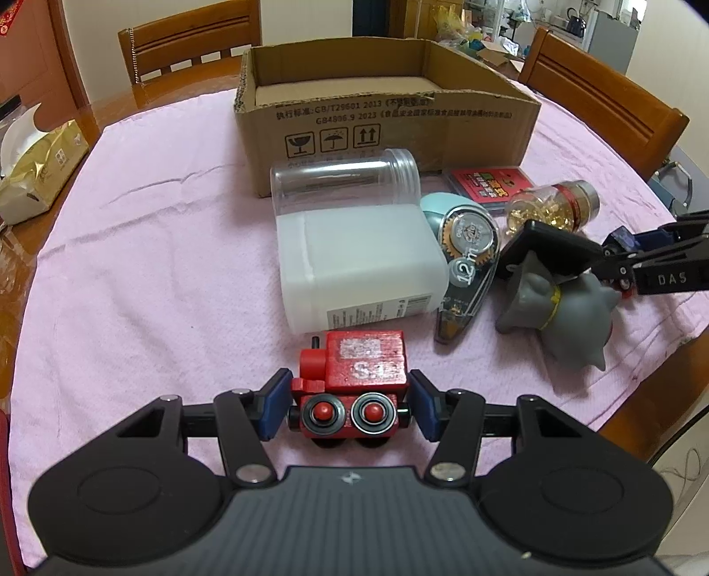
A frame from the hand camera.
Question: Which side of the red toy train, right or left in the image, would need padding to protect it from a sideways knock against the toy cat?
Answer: Right

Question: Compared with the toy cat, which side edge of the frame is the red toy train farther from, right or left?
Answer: Right

